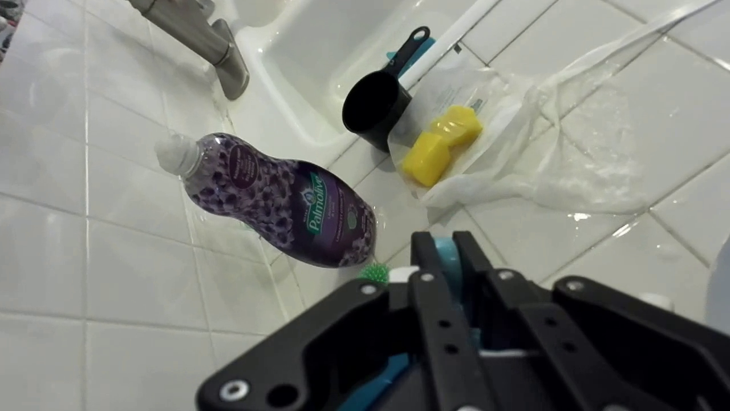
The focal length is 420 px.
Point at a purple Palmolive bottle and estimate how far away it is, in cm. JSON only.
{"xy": [297, 206], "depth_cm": 38.2}
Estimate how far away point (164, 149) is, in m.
0.304
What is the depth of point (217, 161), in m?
0.318
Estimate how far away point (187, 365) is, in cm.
36.8
